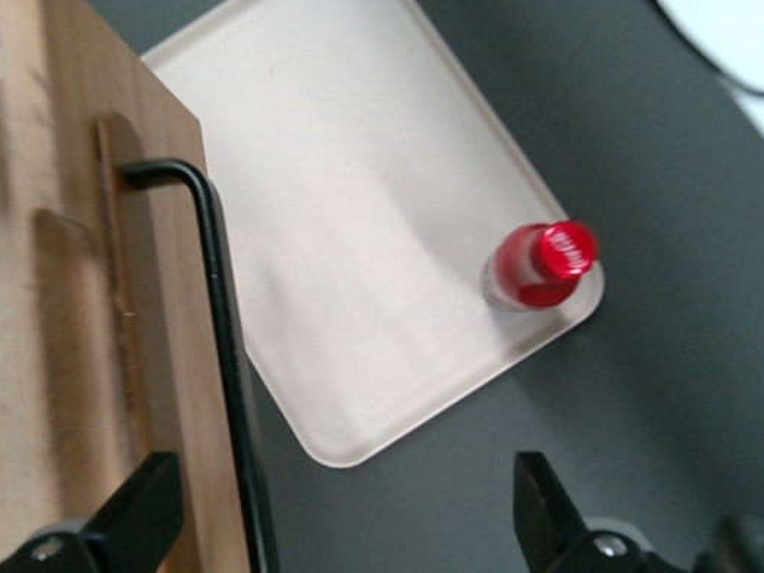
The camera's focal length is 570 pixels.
from the fingertips, is the handle @ (153, 172) under 0.072 metres away
Answer:
No.
